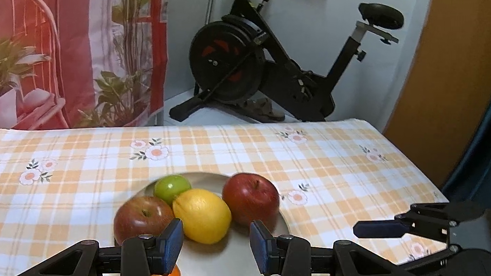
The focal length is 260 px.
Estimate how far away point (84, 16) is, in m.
0.545
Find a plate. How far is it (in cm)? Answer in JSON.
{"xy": [221, 269], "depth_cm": 26.5}
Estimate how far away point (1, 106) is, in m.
0.422
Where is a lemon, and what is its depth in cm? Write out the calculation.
Location: (206, 216)
Endpoints: (190, 189), (218, 241)
Size in the image = √((218 - 190)² + (241 - 189)²) = 59 px
Real size ≈ 6.2 cm
Depth = focal length · real size / size in the image = 260 · 6.2 / 59 = 27.3 cm
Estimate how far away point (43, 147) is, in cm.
38.9
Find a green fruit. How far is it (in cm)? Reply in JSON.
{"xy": [172, 186], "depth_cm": 29.2}
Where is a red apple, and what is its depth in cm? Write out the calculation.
Location: (250, 197)
Endpoints: (222, 195), (278, 205)
Size in the image = √((278 - 222)² + (205 - 195)²) = 57 px
Real size ≈ 6.5 cm
Depth = focal length · real size / size in the image = 260 · 6.5 / 57 = 29.6 cm
